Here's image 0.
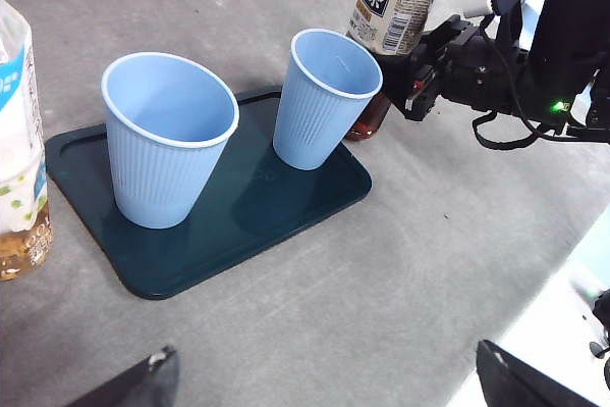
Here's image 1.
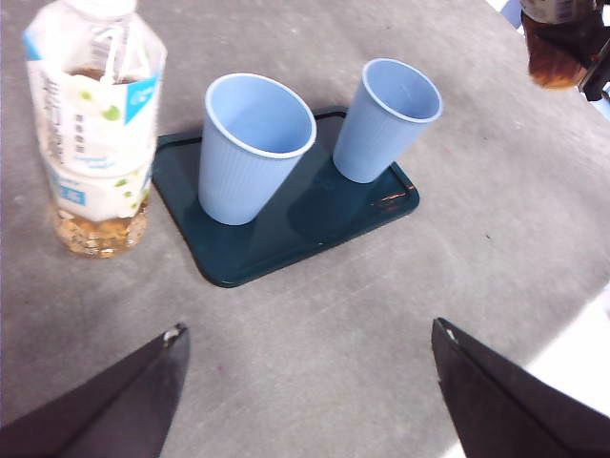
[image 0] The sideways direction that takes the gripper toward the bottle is left.
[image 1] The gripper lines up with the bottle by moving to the left.
